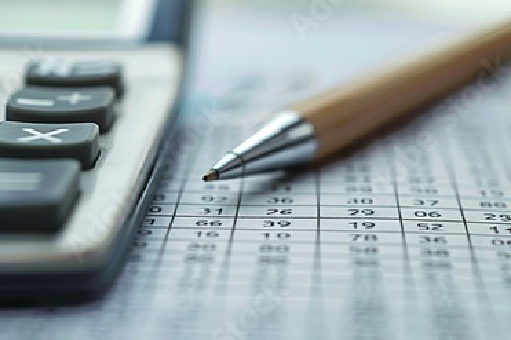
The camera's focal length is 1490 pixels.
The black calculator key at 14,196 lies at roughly 152 mm from the camera.
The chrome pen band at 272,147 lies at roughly 182 mm from the camera.
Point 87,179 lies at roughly 164 mm from the camera.
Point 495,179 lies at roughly 183 mm from the camera.
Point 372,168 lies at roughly 188 mm from the camera.
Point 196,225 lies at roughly 170 mm from the camera.
